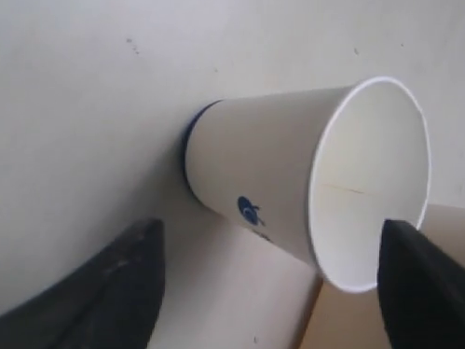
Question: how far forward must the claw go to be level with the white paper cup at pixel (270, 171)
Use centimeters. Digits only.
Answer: 4.2

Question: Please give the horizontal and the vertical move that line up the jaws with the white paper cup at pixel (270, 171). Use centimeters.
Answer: left: 0.1 and up: 0.3

